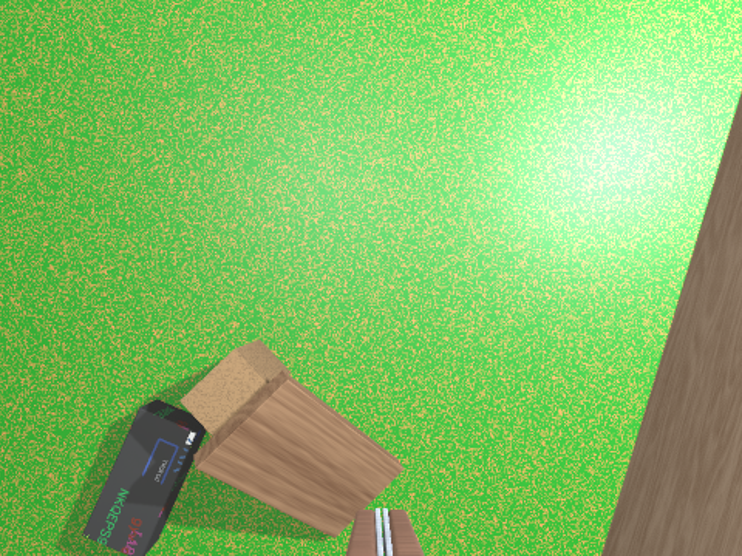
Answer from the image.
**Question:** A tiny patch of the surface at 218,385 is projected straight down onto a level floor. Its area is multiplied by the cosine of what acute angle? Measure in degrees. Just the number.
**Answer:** 0

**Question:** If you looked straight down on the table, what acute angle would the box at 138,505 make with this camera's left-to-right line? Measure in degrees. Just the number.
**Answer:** 67

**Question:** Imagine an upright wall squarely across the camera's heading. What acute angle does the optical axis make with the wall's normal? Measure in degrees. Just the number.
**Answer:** 86

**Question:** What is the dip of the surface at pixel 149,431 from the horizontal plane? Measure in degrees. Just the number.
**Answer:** 0

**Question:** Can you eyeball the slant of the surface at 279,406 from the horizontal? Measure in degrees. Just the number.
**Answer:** 36

